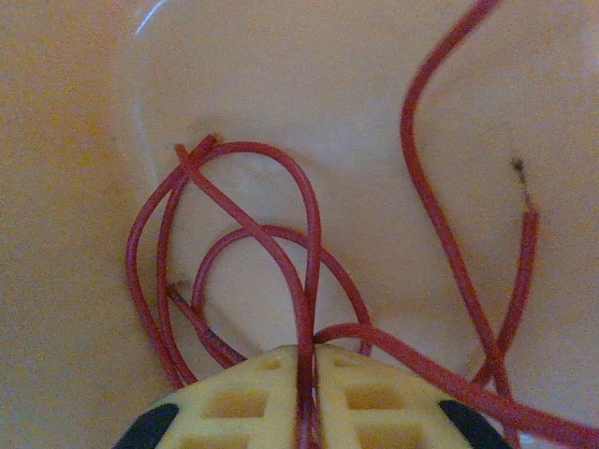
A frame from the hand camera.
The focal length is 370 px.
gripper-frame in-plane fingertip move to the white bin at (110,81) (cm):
left: 6 / up: 6
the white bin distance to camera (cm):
12
